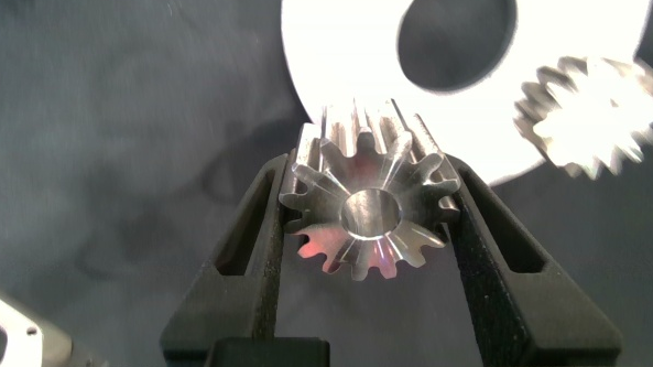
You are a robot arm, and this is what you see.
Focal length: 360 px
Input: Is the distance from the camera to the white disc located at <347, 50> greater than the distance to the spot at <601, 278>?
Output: no
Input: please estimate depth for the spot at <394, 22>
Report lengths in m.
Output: approximately 0.14 meters
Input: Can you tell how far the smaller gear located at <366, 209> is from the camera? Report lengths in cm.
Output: approximately 10 centimeters
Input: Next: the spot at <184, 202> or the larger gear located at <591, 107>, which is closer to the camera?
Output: the larger gear located at <591, 107>
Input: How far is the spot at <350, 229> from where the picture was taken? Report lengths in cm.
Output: approximately 10 centimeters
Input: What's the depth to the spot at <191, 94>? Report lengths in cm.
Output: approximately 16 centimeters
